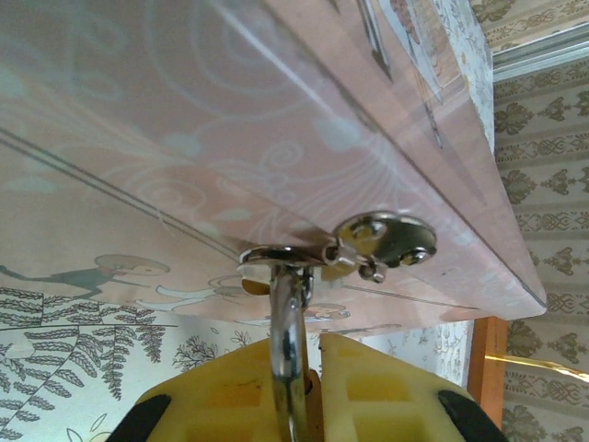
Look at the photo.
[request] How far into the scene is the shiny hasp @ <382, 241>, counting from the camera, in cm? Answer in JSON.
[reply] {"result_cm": 6.5}
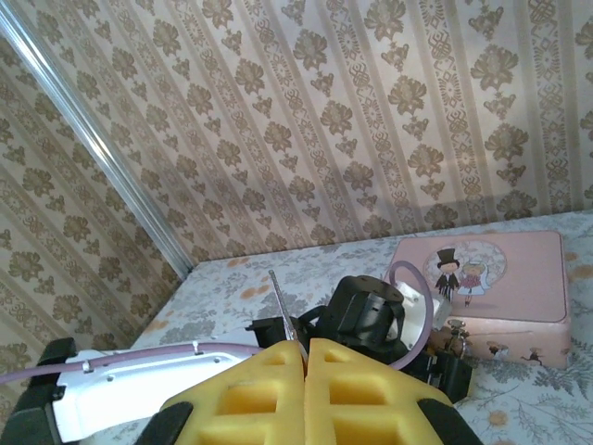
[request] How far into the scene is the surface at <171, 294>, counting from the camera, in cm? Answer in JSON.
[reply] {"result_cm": 111.3}
